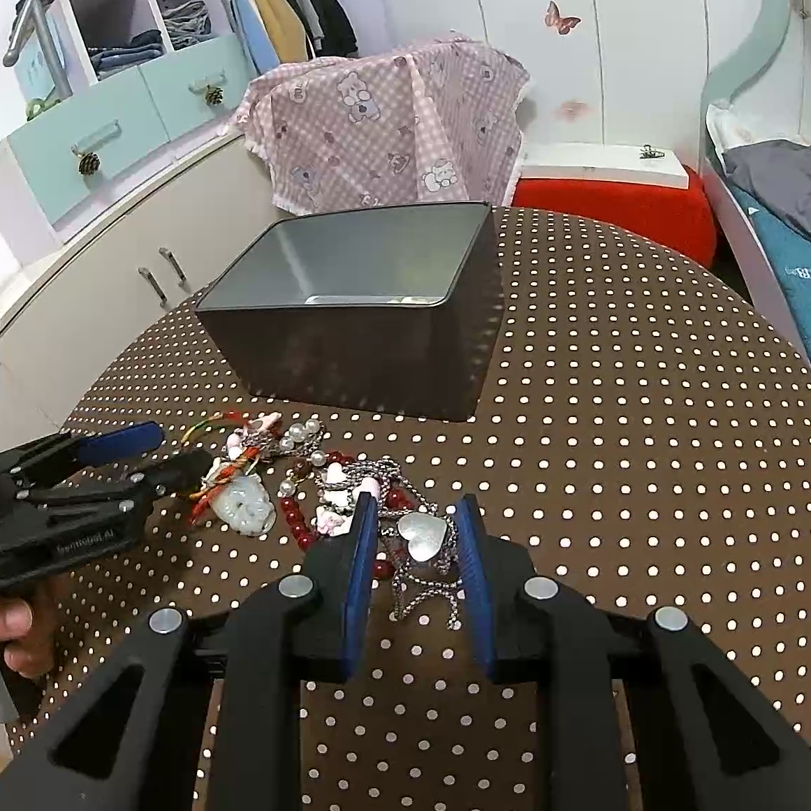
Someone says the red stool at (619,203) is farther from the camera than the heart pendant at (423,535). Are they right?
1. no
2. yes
2.
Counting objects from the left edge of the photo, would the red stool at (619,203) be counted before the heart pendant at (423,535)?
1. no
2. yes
1.
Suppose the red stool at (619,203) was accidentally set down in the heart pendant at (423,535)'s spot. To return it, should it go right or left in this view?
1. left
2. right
2.
